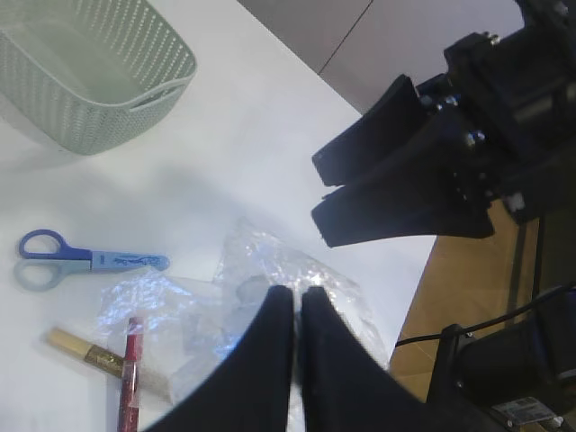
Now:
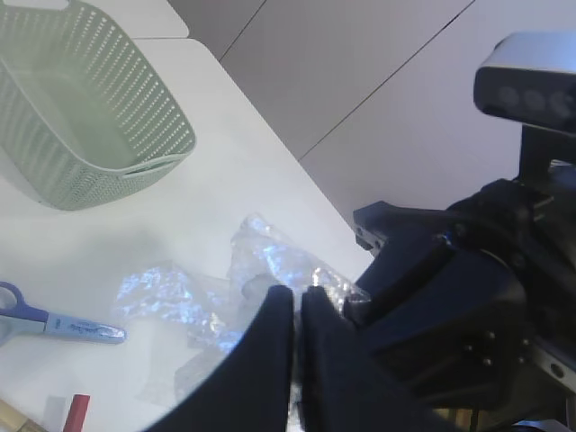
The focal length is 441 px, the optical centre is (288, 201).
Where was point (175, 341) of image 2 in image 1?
[217, 261]
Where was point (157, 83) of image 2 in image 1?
[147, 8]
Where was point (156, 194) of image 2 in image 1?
[172, 127]
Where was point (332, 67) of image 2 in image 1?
out of view
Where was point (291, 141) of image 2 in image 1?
[307, 54]
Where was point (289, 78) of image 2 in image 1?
out of view
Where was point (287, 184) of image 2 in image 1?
[304, 96]
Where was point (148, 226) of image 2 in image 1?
[170, 159]
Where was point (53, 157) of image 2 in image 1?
[58, 102]
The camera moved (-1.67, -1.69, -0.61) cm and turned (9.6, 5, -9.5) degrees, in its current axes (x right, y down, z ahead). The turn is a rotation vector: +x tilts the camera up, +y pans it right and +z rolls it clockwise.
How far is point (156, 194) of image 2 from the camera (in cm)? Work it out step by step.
Match in image 1: (172, 127)
Lens distortion: small
Without the rotation = (172, 127) rotated by (-9.6, -5, 9.5) degrees = (140, 179)
Shift in x = 140 - 156 = -16 px
Pixels from centre = 140 - 288 = -148 px
Depth = (focal length * move right - pixels from centre * move ahead) / shift = (441 * (-1.67) - (-148) * (-0.61)) / (-16) = (-736.47 - 90.28) / (-16) = -826.75 / (-16) = 51.7 cm
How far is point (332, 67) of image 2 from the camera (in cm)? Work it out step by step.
Match in image 1: out of view, so can't triangulate
Estimated depth ≈ 116.5 cm
